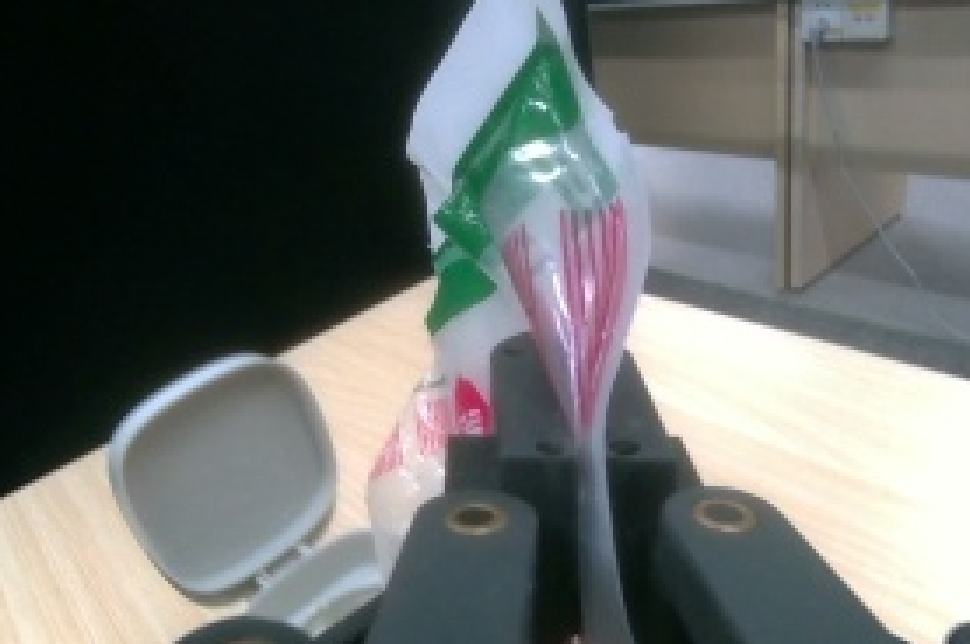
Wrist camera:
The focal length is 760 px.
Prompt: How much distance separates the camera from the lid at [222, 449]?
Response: 26.4 centimeters.

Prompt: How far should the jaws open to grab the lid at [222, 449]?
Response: 7.4 centimeters.

